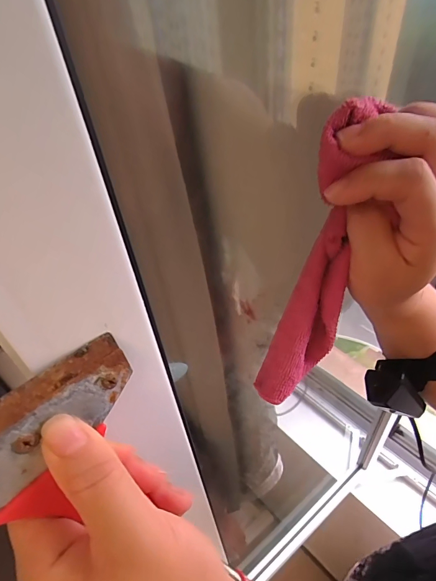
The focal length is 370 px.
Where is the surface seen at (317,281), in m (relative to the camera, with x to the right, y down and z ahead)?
(0.066, -0.005, 0.239)

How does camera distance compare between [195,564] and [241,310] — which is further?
[241,310]

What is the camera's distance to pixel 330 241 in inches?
9.08

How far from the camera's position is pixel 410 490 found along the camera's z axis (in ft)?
2.647

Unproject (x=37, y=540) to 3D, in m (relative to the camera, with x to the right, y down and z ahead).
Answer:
(-0.070, 0.096, 0.132)

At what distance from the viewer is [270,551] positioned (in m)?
0.683

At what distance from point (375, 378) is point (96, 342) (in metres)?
0.245

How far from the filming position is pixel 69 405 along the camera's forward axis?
0.142 meters

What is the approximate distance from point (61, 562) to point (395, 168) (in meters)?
0.224

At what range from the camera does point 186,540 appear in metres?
0.131

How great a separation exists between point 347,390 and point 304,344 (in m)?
0.854

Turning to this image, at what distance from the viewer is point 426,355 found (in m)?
0.284

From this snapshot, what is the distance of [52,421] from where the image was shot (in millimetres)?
137

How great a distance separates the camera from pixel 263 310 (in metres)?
0.876

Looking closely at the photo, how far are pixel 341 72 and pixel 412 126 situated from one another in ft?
1.341

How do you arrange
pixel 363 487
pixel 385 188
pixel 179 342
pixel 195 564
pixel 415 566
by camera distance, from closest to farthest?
pixel 195 564, pixel 385 188, pixel 415 566, pixel 363 487, pixel 179 342

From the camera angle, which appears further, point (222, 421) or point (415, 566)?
point (222, 421)

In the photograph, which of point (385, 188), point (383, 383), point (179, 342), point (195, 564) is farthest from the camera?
point (179, 342)

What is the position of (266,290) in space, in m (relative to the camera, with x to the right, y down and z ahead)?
(0.111, 0.005, 0.837)

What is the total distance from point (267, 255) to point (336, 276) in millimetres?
549

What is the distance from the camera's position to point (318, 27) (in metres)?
0.544

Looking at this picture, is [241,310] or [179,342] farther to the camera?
[179,342]

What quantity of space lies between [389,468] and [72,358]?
0.964 m
